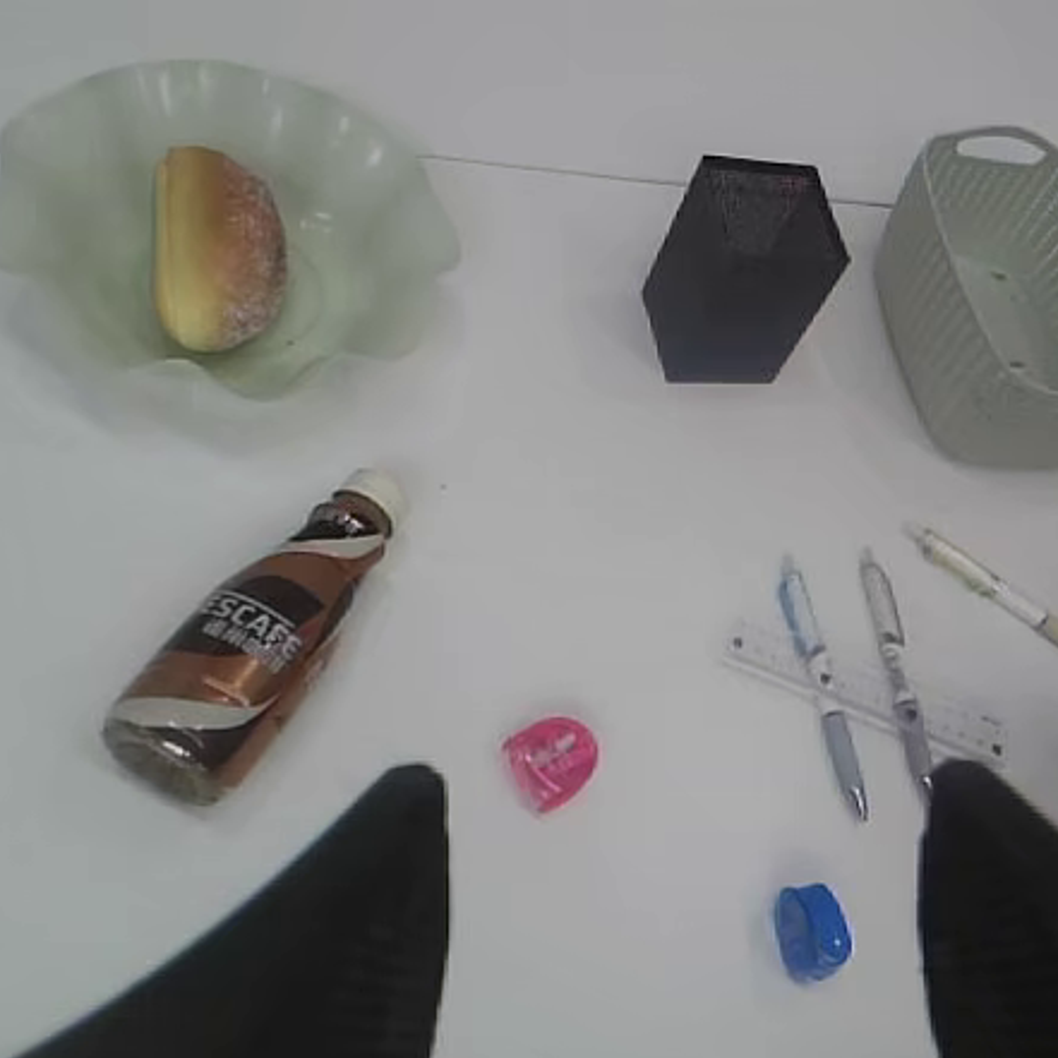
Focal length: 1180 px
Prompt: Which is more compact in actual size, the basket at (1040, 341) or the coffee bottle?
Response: coffee bottle

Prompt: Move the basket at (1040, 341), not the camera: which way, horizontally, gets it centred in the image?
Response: left

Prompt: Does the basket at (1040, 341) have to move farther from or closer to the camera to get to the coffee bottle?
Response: closer

